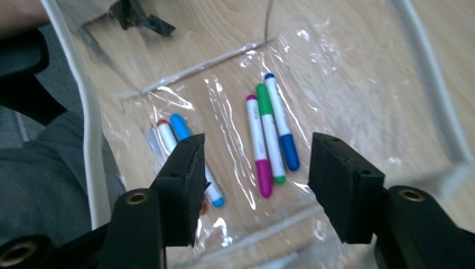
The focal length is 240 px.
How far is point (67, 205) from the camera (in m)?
0.300
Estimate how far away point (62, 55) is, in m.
1.137
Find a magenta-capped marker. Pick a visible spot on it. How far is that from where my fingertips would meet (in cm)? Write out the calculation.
Where the fingertips would meet: pixel (256, 148), depth ≈ 11.2 cm
Magenta-capped marker: pixel (262, 165), depth ≈ 30.0 cm
Forward = object depth − fingertip depth = 30.0 − 11.2 = 18.8 cm
Right of the fingertips ≈ 2.3 cm
Down from the fingertips ≈ 3.1 cm
Distance = √(forward² + right² + down²) = √(18.8² + 2.3² + 3.1²) = 19.2 cm
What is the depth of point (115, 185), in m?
0.329
